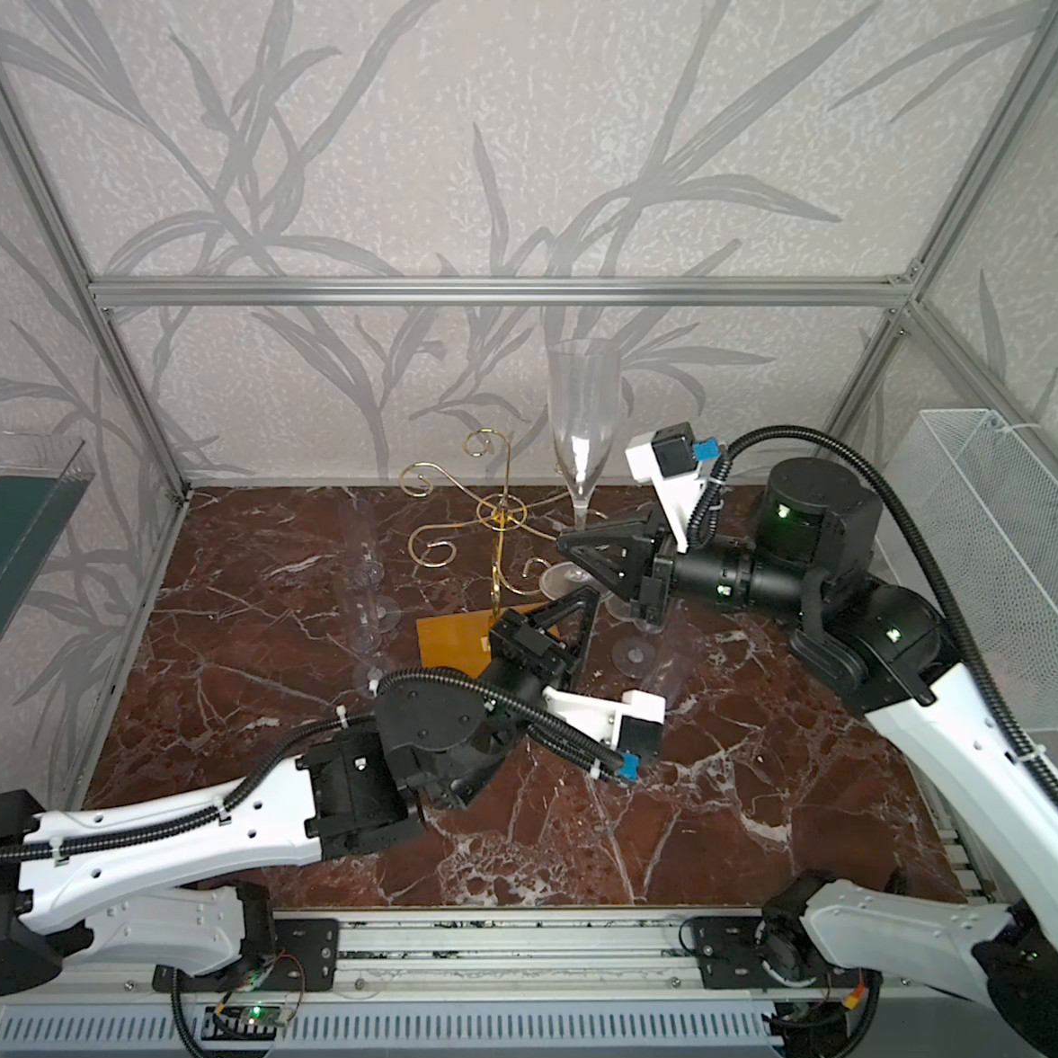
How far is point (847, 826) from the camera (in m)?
0.86
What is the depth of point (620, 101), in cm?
80.2
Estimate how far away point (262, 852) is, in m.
0.45
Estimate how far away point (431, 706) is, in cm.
42.1
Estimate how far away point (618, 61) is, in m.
0.77
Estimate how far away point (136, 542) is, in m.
1.15
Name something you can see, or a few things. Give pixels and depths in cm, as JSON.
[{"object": "green circuit board", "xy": [268, 1015], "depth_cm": 71.5}, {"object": "aluminium frame crossbar", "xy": [870, 289], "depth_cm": 96.0}]
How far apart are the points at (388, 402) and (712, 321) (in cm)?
54.3
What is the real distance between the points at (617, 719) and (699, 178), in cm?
74.6
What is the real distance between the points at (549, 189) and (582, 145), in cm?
6.6
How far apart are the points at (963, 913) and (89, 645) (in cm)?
108.4
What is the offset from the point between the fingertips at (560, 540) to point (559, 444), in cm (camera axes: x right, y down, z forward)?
-0.8, -7.7, -5.1
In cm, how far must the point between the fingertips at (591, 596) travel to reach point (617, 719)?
11.7
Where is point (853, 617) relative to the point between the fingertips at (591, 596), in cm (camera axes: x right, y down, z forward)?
15.4, 0.4, -12.1
